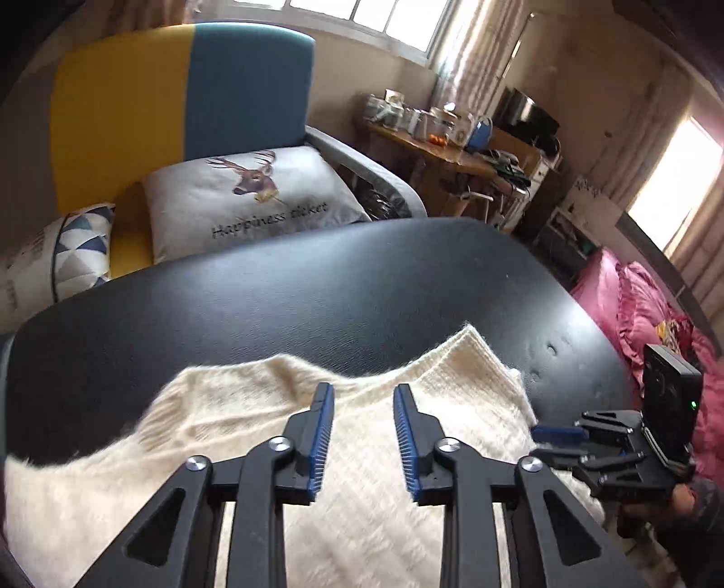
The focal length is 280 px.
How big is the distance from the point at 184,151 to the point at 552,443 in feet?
2.89

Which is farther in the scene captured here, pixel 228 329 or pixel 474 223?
pixel 474 223

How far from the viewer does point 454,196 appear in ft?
3.37

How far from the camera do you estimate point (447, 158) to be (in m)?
0.86

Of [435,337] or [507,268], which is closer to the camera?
[435,337]

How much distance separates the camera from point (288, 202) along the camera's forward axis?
56.4 cm

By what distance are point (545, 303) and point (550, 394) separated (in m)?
0.21

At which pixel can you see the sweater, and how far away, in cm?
(235, 447), 15.7 cm

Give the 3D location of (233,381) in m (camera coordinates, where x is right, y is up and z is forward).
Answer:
(-0.097, -0.051, 0.193)

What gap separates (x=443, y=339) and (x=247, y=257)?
9.12 inches

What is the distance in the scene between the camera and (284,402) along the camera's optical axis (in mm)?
190

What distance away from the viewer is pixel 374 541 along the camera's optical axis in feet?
0.44

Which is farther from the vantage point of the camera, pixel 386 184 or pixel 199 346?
pixel 386 184

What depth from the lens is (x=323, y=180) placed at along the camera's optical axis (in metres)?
0.63

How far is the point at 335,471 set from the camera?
6.41 inches

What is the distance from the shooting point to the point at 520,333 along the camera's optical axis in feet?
1.10

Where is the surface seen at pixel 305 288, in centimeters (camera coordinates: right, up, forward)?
(-5.7, 2.8, 28.1)

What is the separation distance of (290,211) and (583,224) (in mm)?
2575
